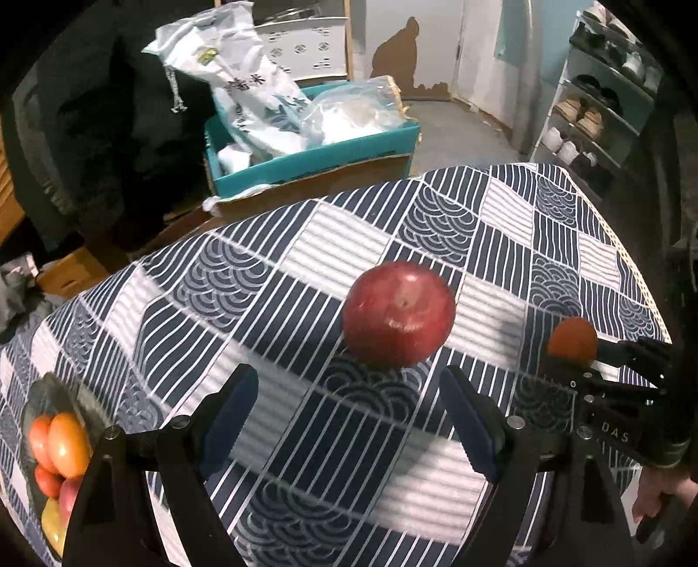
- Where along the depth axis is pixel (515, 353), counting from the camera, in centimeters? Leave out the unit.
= 19.6
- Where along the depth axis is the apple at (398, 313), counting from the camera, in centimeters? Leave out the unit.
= 14.9
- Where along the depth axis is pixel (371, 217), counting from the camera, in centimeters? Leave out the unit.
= 23.9
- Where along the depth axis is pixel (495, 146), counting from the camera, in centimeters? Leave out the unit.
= 107.5
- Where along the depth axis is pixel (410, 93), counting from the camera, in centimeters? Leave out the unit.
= 128.8
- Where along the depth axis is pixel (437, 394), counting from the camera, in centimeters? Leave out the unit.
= 18.2
